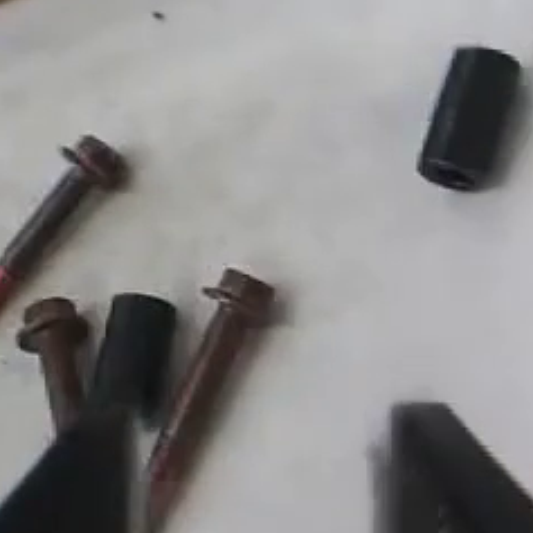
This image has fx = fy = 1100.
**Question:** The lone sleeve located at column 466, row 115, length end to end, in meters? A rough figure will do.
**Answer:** 0.04 meters

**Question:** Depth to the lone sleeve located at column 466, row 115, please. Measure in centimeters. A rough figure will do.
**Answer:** 27 centimeters

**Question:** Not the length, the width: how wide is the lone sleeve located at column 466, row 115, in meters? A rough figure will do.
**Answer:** 0.02 meters

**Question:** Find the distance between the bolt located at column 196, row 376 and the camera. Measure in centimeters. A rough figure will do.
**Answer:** 28 centimeters

